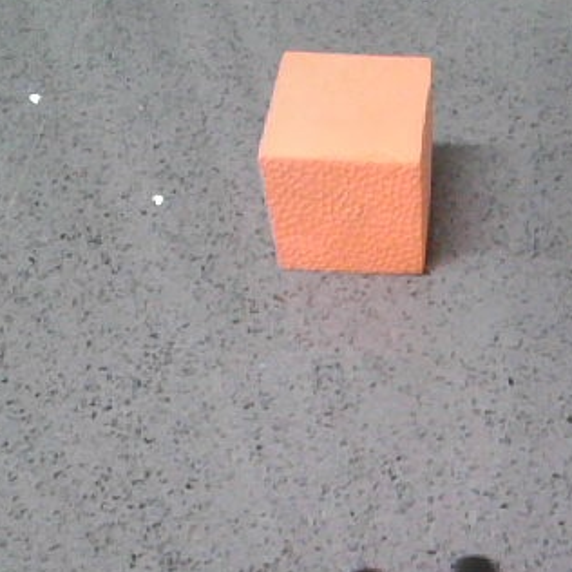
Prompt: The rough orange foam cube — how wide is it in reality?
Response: around 6.1 cm

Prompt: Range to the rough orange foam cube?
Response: around 32.4 cm

